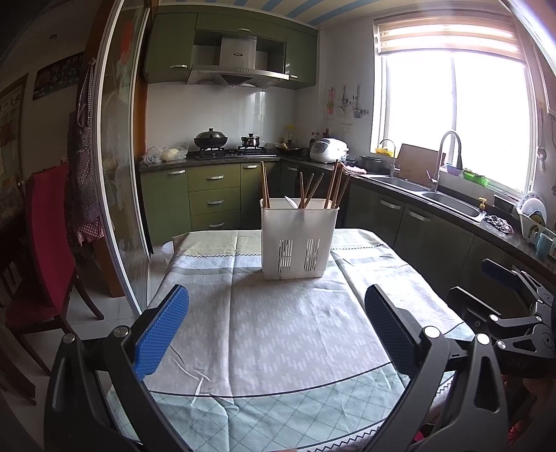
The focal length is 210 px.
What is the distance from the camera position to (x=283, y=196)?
2.013 m

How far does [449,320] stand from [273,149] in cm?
223.8

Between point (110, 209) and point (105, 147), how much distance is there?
0.898 ft

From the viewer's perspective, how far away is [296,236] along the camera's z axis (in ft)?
1.298

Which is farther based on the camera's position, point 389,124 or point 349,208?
point 389,124

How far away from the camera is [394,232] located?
3.342 feet

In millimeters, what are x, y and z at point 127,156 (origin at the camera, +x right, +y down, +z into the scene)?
(-967, -465, 1084)

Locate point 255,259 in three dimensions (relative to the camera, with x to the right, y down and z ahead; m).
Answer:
(-0.050, 0.075, 0.502)

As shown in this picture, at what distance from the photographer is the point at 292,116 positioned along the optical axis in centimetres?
237.6

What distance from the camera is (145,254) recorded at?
4.834ft

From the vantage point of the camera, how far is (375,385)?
8.33 inches

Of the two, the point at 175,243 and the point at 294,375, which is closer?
the point at 294,375

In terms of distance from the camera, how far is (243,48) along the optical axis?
152.1 centimetres

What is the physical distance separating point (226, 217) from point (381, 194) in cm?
136.2

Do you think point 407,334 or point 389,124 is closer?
point 407,334

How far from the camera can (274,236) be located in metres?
0.390

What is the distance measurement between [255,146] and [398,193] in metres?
1.514

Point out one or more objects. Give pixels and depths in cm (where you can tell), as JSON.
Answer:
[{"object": "stove", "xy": [231, 153], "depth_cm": 189.7}, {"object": "sink", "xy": [448, 203]}, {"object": "utensil holder", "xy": [300, 240], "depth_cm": 40.0}, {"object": "table", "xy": [278, 330], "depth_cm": 31.4}, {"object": "chair", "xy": [45, 243]}]
